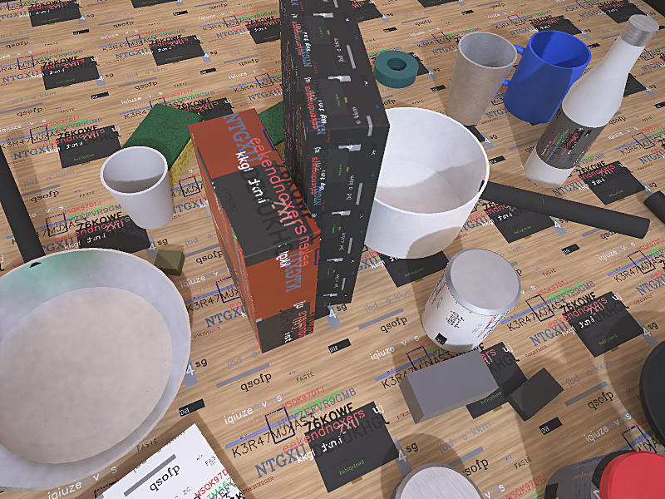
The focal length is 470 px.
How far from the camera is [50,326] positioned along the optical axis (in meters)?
0.51

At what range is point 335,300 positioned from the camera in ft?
1.76

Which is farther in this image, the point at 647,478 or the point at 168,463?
the point at 168,463

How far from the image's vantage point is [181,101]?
2.334 feet

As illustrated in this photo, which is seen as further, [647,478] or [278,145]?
[278,145]

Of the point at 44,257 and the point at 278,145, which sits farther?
the point at 278,145

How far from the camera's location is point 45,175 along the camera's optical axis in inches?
24.46

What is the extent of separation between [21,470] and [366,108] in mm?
434

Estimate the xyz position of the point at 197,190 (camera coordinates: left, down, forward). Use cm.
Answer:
(17.9, -7.8, 62.4)

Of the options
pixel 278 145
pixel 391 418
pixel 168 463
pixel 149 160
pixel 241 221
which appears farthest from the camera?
pixel 278 145

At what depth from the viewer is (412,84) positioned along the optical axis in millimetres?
765

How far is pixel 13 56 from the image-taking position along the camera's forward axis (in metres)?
0.74

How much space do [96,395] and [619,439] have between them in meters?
0.54

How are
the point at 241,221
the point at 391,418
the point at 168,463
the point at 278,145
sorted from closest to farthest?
1. the point at 241,221
2. the point at 168,463
3. the point at 391,418
4. the point at 278,145

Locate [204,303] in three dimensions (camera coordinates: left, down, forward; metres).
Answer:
(0.147, 0.063, 0.539)

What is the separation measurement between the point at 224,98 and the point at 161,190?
0.813 ft

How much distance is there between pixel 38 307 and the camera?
0.52 meters

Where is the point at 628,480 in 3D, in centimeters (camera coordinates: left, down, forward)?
(-22.9, 17.9, 36.4)

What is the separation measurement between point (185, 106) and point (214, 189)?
0.40 meters

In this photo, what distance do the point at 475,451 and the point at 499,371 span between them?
0.09 m

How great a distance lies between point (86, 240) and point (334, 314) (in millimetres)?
316

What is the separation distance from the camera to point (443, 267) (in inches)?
23.03

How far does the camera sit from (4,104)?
685mm
